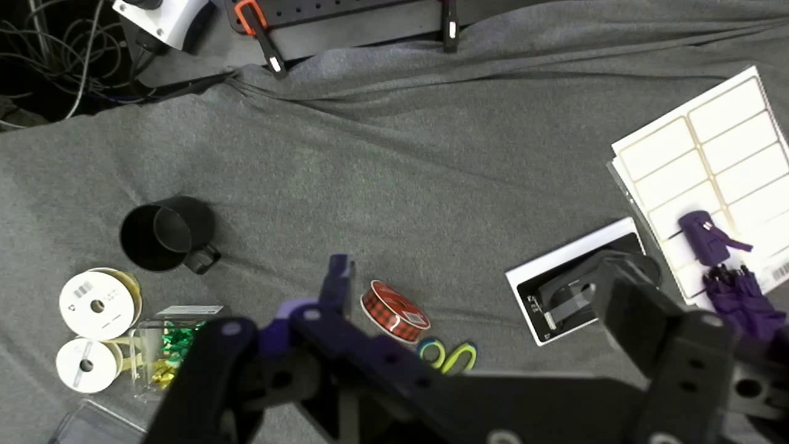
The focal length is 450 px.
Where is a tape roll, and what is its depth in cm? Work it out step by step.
Pixel: (392, 312)
Endpoints: (366, 291), (420, 334)
Span in pixels = √((420 - 366)² + (334 - 291)²) = 69 px
Actual span ≈ 8.9 cm
Distance = focal length · actual span / span in pixels = 450 · 8.9 / 69 = 58.0 cm
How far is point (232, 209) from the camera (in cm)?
63.3
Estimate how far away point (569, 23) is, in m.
0.60
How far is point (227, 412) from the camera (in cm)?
8.4
